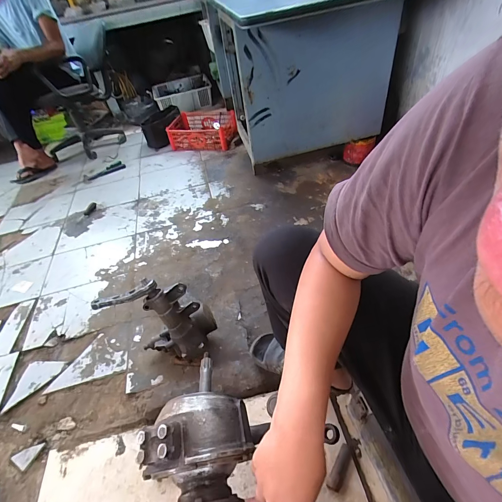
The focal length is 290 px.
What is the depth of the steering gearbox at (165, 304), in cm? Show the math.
Edge pixels: (118, 295), (200, 358)
Actual size ≈ 31.7 cm
Size in the image = √((200 - 118)² + (358 - 295)²) = 103 px
Depth = focal length × actual size / size in the image = 290 × 31.7 / 103 = 89.3 cm
